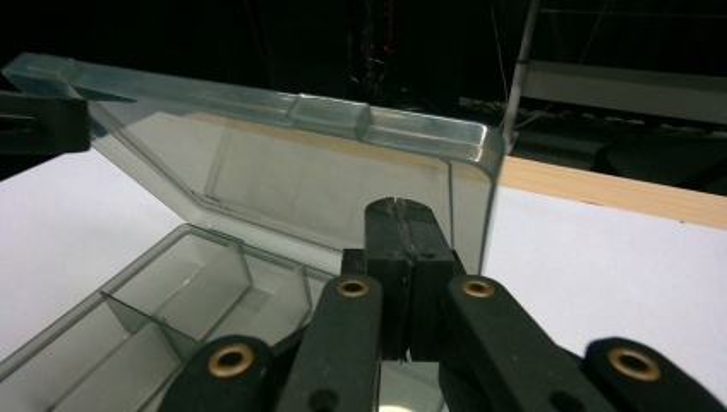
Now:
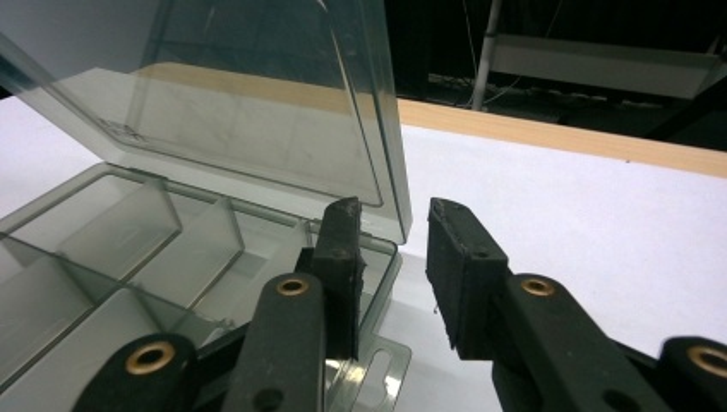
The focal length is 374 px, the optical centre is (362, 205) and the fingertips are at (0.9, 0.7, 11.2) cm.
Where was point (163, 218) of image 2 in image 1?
[241, 281]
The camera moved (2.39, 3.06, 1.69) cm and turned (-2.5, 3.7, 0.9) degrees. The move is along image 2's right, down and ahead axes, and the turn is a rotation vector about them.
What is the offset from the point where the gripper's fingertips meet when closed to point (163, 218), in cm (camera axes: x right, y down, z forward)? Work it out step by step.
Match in image 1: (241, 281)
Lens distortion: small
Without the rotation = (241, 281) rotated by (2.5, -3.7, -0.9) degrees = (216, 268)
Disparity in x = 216 - 163 = 53 px
Pixels from centre = 216 - 362 = -146 px
Depth = (focal length · move right - pixels from centre · move ahead) / disparity = (374 · 2.39 - (-146) · 1.69) / 53 = (893.86 - (-246.74)) / 53 = 1140.6 / 53 = 21.5 cm
Right of the camera = (x - centre x) · depth / focal length = (163 - 362) · 21.5 / 374 = -11.4 cm
Down from the camera = (y - centre y) · depth / focal length = (218 - 205) · 21.5 / 374 = 0.7 cm
Offset = (right, down, depth) - fingertips = (-11.4, 0.7, 21.5) - (0.9, 0.7, 11.2) = (-12.3, 0.0, 10.3) cm
Between the fingers? no
